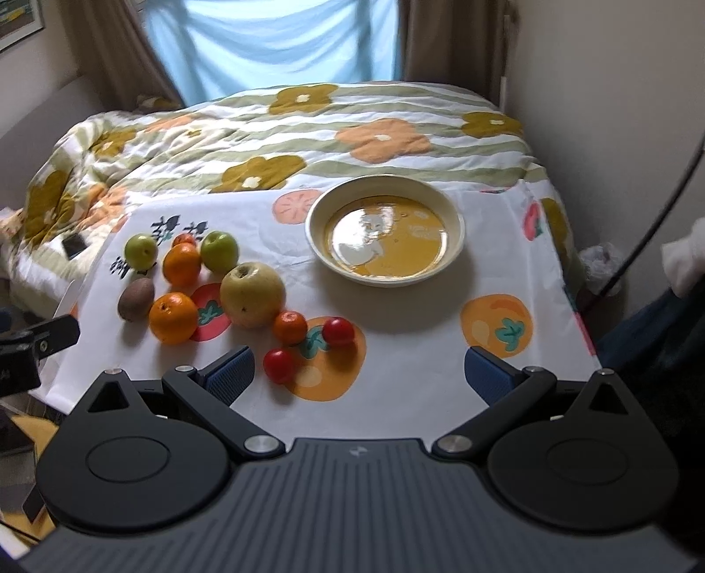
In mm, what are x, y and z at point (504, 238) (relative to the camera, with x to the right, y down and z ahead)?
(205, -44, 422)

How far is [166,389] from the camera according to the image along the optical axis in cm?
7.6

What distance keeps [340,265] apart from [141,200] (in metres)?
0.852

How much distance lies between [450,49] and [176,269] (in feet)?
4.873

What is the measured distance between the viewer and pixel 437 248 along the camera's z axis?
40.4cm

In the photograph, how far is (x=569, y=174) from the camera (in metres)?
0.912

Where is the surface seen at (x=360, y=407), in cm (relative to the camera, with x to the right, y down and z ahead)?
(0.4, 13.0, 29.3)

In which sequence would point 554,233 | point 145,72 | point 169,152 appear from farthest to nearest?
point 145,72
point 169,152
point 554,233

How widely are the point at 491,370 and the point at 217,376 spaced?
0.309 ft

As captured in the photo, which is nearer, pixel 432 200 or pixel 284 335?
pixel 284 335

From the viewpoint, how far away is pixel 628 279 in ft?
2.147

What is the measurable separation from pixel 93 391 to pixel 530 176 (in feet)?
3.076

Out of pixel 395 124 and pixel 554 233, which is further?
pixel 395 124

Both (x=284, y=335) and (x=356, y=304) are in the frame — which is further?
(x=356, y=304)

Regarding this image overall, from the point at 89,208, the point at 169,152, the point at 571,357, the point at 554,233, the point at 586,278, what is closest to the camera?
the point at 571,357

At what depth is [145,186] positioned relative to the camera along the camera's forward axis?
0.922 meters

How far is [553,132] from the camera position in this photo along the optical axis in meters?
0.958

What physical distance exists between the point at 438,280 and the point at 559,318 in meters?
0.151

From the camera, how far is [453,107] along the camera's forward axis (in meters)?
1.098

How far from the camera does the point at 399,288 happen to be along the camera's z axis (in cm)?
37.9

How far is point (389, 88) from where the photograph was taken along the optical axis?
3.859 feet

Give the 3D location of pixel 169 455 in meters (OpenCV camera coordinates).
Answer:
(-0.035, 0.035, 0.047)

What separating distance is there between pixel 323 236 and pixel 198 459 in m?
0.383
